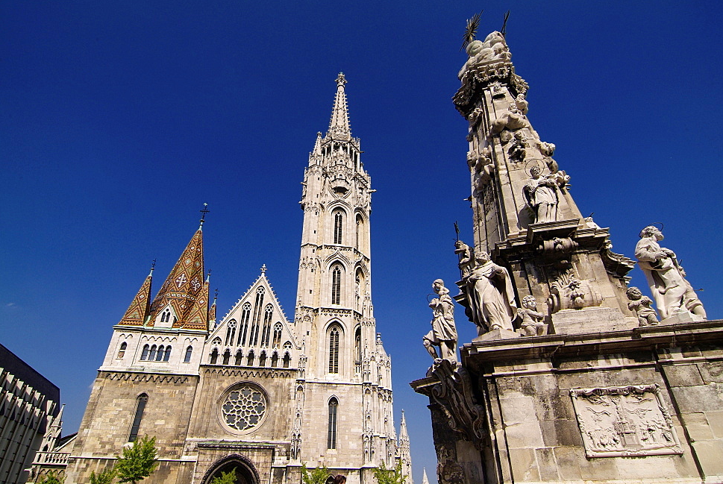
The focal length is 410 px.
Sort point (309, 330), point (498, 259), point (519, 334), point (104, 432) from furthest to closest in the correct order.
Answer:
point (309, 330)
point (104, 432)
point (498, 259)
point (519, 334)

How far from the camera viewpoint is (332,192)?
3517 cm

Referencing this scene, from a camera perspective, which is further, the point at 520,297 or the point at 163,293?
the point at 163,293

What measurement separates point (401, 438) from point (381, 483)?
54.3 feet

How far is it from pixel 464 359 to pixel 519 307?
1.22 meters

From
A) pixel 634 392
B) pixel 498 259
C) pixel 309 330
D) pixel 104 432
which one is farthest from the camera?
pixel 309 330

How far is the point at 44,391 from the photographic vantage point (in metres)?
31.7

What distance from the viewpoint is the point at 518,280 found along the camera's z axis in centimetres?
578

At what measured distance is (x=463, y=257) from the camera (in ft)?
22.5

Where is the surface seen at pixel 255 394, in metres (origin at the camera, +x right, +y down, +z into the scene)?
(-6.61, 9.49, 25.27)

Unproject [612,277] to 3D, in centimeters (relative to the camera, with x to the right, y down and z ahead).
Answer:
(374, 53, 606)

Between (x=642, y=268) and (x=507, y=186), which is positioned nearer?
(x=642, y=268)

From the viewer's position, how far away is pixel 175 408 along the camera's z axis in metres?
23.7

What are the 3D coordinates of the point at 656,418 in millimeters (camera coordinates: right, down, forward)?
(3047, 1824, 4194)

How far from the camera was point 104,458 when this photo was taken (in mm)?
21820

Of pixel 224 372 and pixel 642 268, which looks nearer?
pixel 642 268

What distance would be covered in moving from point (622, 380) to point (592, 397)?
15.5 inches

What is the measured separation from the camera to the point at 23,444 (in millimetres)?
24192

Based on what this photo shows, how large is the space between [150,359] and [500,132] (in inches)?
997

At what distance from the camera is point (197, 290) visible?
3124 centimetres

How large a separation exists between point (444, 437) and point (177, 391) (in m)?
22.8

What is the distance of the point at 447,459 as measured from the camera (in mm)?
5739

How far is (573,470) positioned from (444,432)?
83.2 inches
